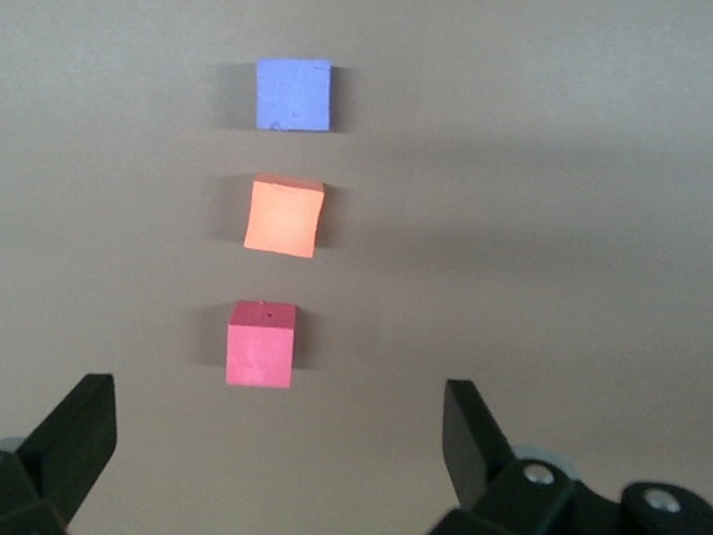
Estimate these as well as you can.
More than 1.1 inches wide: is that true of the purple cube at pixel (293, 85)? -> Yes.
